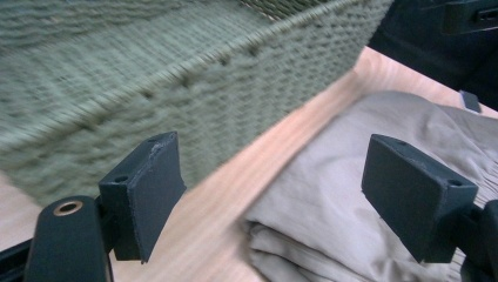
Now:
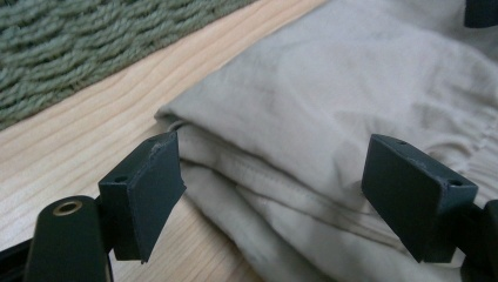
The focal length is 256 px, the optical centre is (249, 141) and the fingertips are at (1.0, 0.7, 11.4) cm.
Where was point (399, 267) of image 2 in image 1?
out of view
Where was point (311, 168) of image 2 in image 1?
[352, 258]
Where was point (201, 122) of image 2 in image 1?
[279, 229]
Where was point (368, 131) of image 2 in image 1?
[379, 224]
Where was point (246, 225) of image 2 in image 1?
out of view
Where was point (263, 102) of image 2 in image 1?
[315, 213]
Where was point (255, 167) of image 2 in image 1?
[316, 258]
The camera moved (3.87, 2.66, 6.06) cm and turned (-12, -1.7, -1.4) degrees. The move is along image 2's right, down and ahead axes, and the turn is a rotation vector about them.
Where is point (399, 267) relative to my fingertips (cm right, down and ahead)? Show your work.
In image 1: out of view, so can't triangulate
Depth ≈ 8.3 cm
Right of the camera = (x − centre x) × depth / focal length = (399 − 249) × 8.3 / 256 = 4.9 cm
Down from the camera = (y − centre y) × depth / focal length = (267 − 141) × 8.3 / 256 = 4.1 cm
Offset = (right, down, depth) − fingertips = (4.9, 4.1, 8.3) − (1.0, 0.7, 11.4) = (3.9, 3.4, -3.1) cm
Between the fingers? no
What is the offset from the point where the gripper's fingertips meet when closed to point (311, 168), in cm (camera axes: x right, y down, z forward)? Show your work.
In image 1: (352, 258)
Lens distortion: small
With the camera's turn undone = (352, 258) rotated by (12, 1.7, 1.4) degrees = (351, 201)
Disparity in x = 351 − 311 = 40 px
Pixels from centre = 351 − 249 = 102 px
Depth = (focal length × move right − pixels from centre × move ahead) / disparity = (256 × 3.87 − 102 × 6.06) / 40 = (990.72 − 618.12) / 40 = 372.6 / 40 = 9.3 cm
Right of the camera = (x − centre x) × depth / focal length = (311 − 249) × 9.3 / 256 = 2.3 cm
Down from the camera = (y − centre y) × depth / focal length = (168 − 141) × 9.3 / 256 = 1.0 cm
Offset = (right, down, depth) − fingertips = (2.3, 1.0, 9.3) − (1.0, 0.7, 11.4) = (1.3, 0.3, -2.1) cm
Between the fingers? yes
